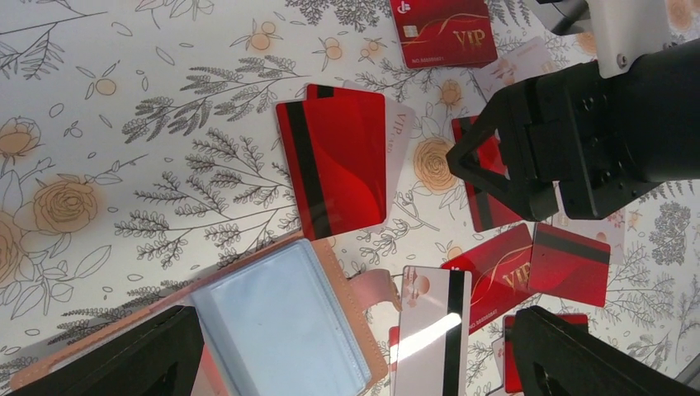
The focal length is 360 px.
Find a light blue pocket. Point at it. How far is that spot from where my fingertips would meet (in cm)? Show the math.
Where the fingertips would meet: at (358, 326), depth ≈ 9.5 cm
Light blue pocket: at (285, 348), depth ≈ 19.6 cm
Forward = object depth - fingertip depth = 19.6 - 9.5 = 10.1 cm
Right of the fingertips ≈ -3.8 cm
Down from the fingertips ≈ 4.9 cm
Straight-line distance = sqrt(forward^2 + right^2 + down^2) = sqrt(10.1^2 + (-3.8)^2 + 4.9^2) = 11.9 cm
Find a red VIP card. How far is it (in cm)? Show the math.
Pixel: (497, 261)
Edge pixels: (481, 245), (512, 308)
Size in pixels = sqrt((512 - 481)^2 + (308 - 245)^2) = 70 px
Physical size ≈ 5.4 cm
Distance = focal length * physical size / size in pixels = 360 * 5.4 / 70 = 27.8 cm
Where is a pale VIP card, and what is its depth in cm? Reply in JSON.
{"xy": [436, 288], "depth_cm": 24.4}
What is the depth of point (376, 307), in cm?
22.9
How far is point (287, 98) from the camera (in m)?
0.22
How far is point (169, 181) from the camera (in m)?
0.19
